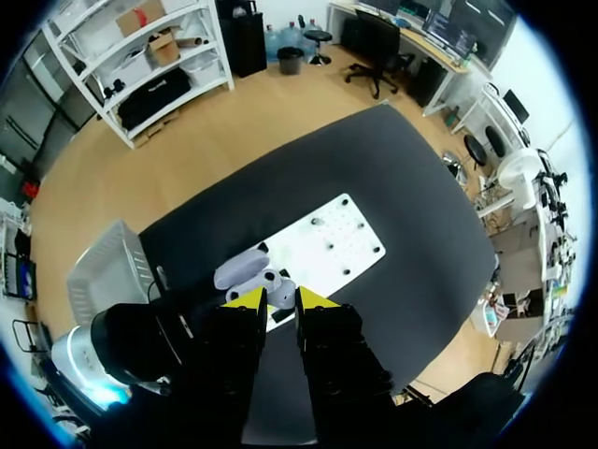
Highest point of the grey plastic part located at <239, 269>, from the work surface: 242 millimetres
